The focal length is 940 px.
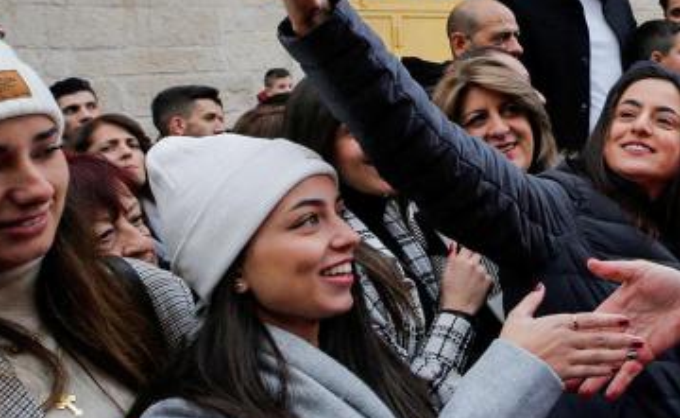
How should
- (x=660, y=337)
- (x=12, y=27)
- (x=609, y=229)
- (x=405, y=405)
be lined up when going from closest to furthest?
(x=660, y=337)
(x=405, y=405)
(x=609, y=229)
(x=12, y=27)

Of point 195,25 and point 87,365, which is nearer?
point 87,365

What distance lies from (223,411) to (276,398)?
0.45 feet

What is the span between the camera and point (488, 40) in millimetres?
4349

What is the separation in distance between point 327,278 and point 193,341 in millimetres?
286

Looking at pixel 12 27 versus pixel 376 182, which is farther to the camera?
pixel 12 27

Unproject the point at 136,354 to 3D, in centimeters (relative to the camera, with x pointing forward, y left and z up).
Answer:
(197, 40, -29)

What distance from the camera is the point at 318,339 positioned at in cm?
209

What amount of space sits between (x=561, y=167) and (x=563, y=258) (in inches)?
24.3

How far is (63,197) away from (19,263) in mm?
153

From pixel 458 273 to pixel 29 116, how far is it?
134 centimetres

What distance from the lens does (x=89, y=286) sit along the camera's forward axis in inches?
76.6

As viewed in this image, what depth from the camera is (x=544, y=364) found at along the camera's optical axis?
63.7 inches

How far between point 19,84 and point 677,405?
1640 mm

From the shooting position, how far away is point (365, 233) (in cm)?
283

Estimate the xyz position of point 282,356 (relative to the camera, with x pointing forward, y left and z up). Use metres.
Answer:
(1.83, 0.11, -0.28)

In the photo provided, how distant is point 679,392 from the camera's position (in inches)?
89.0

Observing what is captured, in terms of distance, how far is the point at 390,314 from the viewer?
8.25 ft

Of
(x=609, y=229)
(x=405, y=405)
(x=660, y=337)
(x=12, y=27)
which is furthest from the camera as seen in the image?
(x=12, y=27)

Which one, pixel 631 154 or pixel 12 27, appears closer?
pixel 631 154

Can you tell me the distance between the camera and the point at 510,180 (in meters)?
2.14

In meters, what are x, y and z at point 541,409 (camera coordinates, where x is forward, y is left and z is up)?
(1.61, -0.35, -0.35)

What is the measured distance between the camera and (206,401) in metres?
1.66
